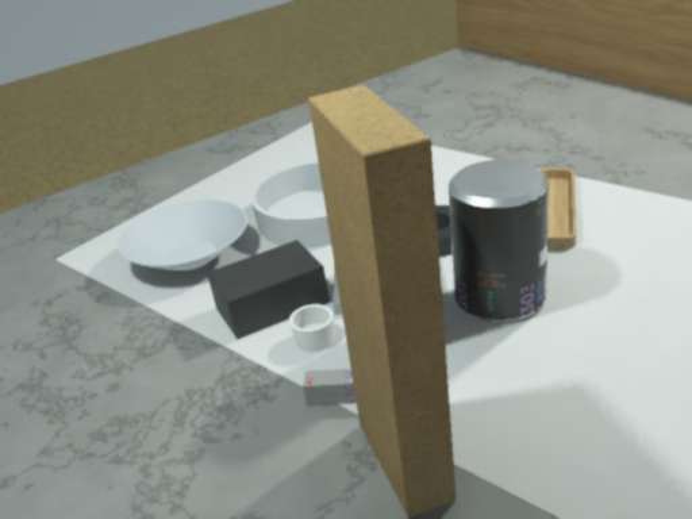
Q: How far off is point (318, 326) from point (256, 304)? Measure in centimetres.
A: 5 centimeters
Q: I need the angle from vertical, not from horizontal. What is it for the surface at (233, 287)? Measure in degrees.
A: 90 degrees
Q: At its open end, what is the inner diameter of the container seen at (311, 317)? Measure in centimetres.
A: 3 centimeters
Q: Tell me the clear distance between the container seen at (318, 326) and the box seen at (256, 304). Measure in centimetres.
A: 2 centimeters
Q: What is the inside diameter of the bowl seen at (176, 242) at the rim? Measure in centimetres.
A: 12 centimeters
